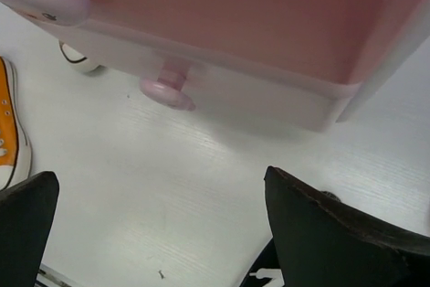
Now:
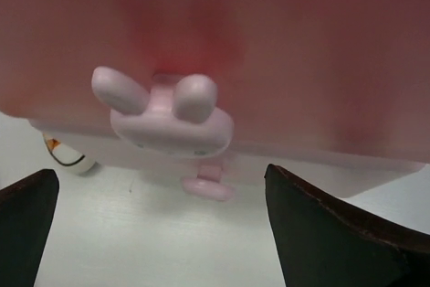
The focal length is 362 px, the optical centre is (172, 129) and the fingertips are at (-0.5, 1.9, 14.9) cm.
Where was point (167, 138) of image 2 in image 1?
out of view
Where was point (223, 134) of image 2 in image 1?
[67, 3]
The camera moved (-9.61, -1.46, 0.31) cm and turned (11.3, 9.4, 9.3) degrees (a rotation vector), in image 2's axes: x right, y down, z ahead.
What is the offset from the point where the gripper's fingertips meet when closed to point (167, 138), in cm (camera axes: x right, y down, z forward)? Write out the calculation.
Same point in image 1: out of view, so can't triangulate
Depth by eye ≈ 14.6 cm
Right of the camera = (x - centre x) * depth / focal length = (167 - 172) * 14.6 / 362 = -0.2 cm
Down from the camera = (y - centre y) * depth / focal length = (138 - 129) * 14.6 / 362 = 0.4 cm
From the fingertips = (right, down, depth) - fingertips = (-0.2, 0.4, 14.6) - (-0.5, 1.9, 14.9) = (0.3, -1.5, -0.3) cm
Between the fingers? maybe
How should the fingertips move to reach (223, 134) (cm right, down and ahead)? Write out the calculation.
Same point in image 1: (67, 3)
Lens distortion: small
Without the rotation = (67, 3) rotated by (-11.3, -9.4, -9.3) degrees = (-9, 97)
Disparity in x = -9 - 223 = -232 px
Pixels from centre = -9 - 172 = -181 px
Depth = (focal length * move right - pixels from centre * move ahead) / disparity = (362 * (-9.61) - (-181) * 0.31) / (-232) = (-3478.82 - (-56.11)) / (-232) = -3422.71 / (-232) = 14.8 cm
Right of the camera = (x - centre x) * depth / focal length = (223 - 172) * 14.8 / 362 = 2.1 cm
Down from the camera = (y - centre y) * depth / focal length = (134 - 129) * 14.8 / 362 = 0.2 cm
From the fingertips = (right, down, depth) - fingertips = (2.1, 0.2, 14.8) - (-0.5, 1.9, 14.9) = (2.6, -1.7, -0.1) cm
Between the fingers? maybe
